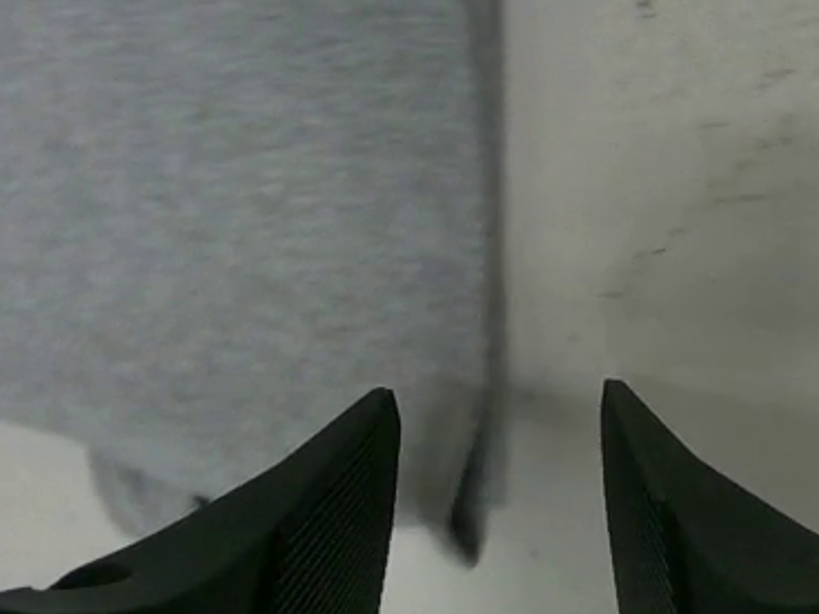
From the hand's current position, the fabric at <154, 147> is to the left.
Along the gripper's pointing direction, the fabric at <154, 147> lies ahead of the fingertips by 7.8cm.
